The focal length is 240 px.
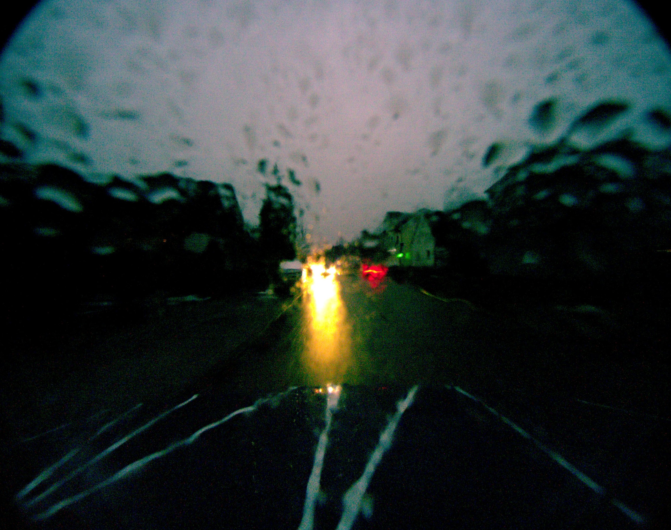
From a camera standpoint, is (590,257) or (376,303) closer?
(376,303)

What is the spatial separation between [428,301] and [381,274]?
15.7 m

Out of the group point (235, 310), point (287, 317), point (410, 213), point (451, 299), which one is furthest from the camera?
point (410, 213)

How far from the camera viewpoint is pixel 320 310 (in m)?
8.81

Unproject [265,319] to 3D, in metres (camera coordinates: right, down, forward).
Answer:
(-2.17, 1.58, 7.22)

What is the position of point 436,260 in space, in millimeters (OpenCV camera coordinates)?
(14685, -1001, 34595)

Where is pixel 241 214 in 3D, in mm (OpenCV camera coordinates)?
(-8610, -4787, 21394)

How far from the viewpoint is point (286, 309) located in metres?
8.98

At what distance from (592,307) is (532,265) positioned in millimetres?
13070

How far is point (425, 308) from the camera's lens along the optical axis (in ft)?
28.1

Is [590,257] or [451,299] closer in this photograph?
[451,299]

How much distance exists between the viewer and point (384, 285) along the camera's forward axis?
18221 millimetres

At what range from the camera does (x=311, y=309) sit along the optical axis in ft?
29.9

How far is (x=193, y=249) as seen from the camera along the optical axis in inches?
558

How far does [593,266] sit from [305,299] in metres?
18.3

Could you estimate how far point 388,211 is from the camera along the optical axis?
52470mm

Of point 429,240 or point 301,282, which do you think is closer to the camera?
point 301,282

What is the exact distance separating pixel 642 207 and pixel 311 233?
2165 centimetres

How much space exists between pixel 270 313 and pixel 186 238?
907 cm

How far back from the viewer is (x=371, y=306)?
362 inches

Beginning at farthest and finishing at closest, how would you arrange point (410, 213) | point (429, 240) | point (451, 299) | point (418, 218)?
point (410, 213)
point (418, 218)
point (429, 240)
point (451, 299)

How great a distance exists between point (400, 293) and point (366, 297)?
2.77 meters

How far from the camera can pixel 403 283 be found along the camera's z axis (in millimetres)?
20140
